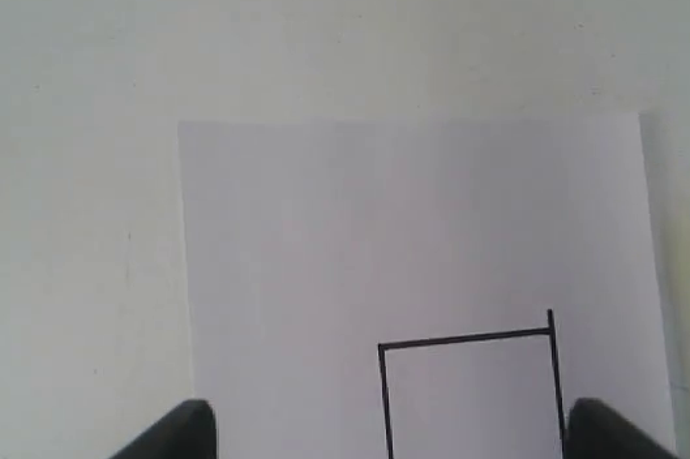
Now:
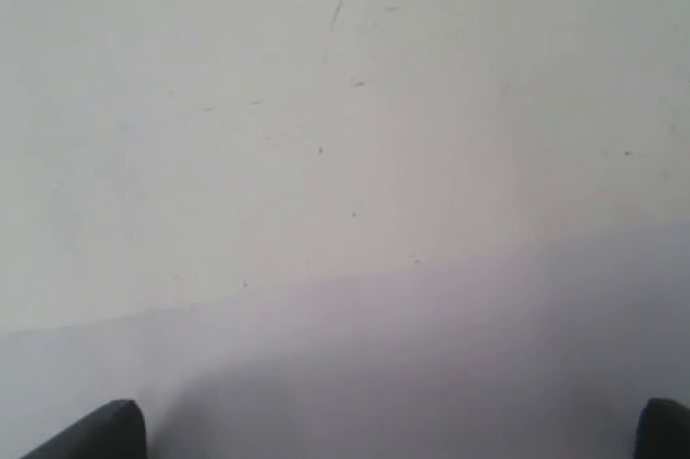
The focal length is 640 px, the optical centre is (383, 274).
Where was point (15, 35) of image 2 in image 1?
out of view
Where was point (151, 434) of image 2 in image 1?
on the gripper
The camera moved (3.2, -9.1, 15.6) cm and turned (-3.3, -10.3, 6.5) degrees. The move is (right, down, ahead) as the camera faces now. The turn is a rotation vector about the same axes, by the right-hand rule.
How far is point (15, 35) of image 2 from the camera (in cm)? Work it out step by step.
Same point in image 1: out of view, so can't triangulate
Estimated depth ≈ 13.2 cm
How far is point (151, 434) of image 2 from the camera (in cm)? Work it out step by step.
Same point in image 1: it moves with the camera, so can't triangulate
Estimated depth ≈ 12.7 cm
